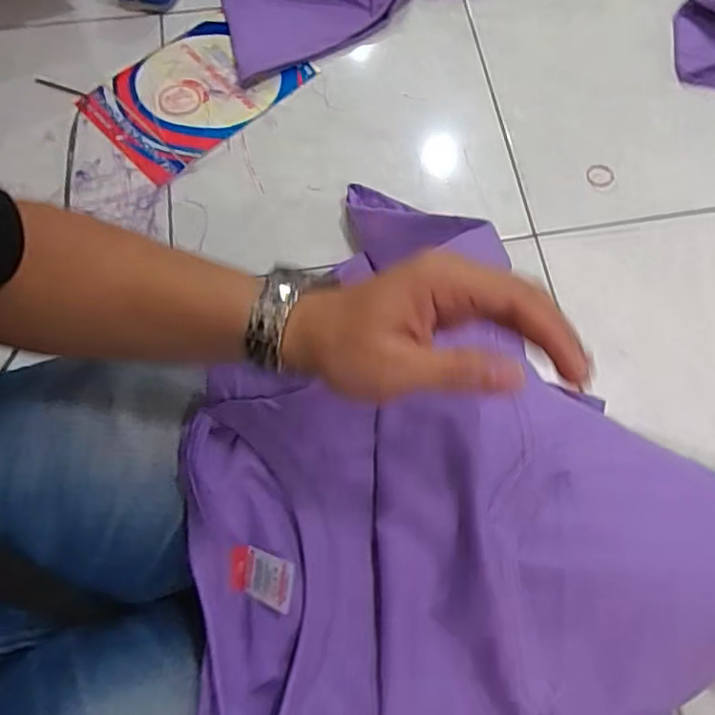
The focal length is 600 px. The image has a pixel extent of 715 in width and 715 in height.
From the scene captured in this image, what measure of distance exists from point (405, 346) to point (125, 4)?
71.1 cm

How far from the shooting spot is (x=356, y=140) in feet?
2.25

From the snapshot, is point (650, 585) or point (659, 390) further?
point (659, 390)

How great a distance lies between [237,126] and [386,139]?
0.17 meters

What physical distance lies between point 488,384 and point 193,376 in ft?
0.78

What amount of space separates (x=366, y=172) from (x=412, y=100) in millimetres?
123

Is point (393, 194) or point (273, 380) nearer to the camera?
point (273, 380)

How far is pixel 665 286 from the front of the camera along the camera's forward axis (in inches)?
24.42

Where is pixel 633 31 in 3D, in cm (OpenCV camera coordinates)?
(36.6, -43.3, 73.7)

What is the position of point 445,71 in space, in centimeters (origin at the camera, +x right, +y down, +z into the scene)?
(10.9, -35.5, 70.8)

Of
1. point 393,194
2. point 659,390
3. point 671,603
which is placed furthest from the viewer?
point 393,194

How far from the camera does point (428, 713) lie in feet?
1.27

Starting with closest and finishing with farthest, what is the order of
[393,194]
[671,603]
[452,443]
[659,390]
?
[452,443], [671,603], [659,390], [393,194]

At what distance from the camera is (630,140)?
683 mm

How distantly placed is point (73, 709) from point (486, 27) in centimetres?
80.1

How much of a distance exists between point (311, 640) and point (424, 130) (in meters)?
0.55

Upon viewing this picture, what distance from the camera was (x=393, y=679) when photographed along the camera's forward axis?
1.287ft

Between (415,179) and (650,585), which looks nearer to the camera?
(650,585)

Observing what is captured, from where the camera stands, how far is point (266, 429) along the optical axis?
399mm

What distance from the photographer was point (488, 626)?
0.38 metres

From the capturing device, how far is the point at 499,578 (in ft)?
1.26

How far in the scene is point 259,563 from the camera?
0.40m

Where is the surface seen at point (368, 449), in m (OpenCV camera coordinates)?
(0.009, 0.059, 0.400)
